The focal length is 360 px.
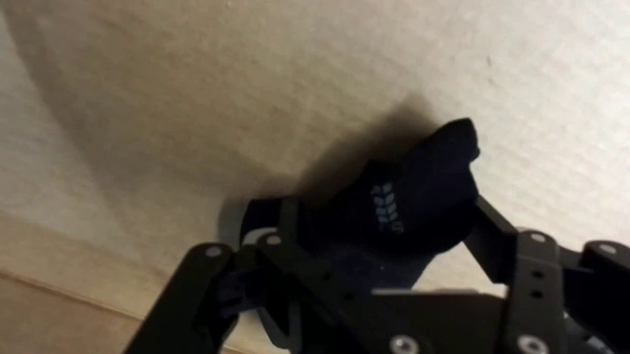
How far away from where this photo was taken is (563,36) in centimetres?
14.4

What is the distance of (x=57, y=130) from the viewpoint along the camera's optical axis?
0.500 feet

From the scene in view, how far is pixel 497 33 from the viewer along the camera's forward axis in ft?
0.47

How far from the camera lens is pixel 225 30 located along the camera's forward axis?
13.9cm

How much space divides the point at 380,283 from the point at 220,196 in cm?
8.4

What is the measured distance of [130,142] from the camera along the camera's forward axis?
156 millimetres

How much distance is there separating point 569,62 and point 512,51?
0.03 metres

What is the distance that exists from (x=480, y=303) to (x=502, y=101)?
3.85 inches

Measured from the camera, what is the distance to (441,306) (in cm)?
9.2

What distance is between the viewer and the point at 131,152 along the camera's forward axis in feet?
0.52

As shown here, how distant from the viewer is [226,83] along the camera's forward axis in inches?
5.80

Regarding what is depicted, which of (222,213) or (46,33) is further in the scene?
(222,213)

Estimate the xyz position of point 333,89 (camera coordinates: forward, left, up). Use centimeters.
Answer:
(15.0, -0.7, 3.7)

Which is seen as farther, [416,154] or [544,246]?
[416,154]

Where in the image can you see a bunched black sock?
[419, 185]

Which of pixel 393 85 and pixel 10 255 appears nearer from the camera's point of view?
pixel 393 85

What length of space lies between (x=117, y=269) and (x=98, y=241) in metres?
0.02

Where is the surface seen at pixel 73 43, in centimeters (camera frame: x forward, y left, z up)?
(13.8, 9.4, 5.2)
